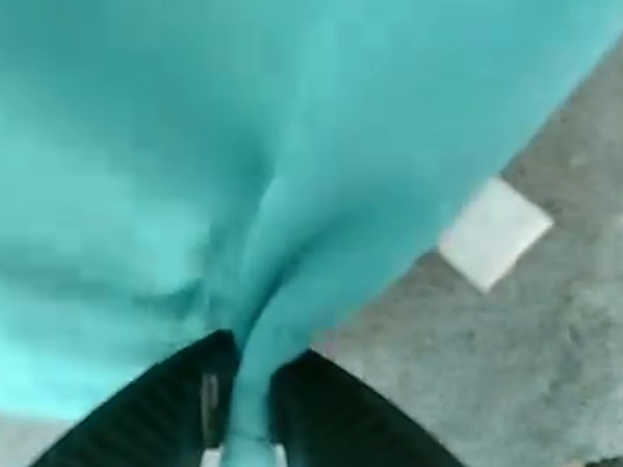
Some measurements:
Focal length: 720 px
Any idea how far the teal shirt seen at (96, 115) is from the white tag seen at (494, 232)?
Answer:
Best guess: 7.0cm.
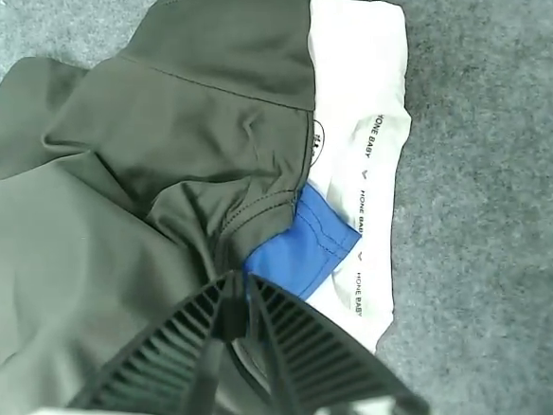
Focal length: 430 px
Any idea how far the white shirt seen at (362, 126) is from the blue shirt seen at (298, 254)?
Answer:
Best guess: 8.3cm.
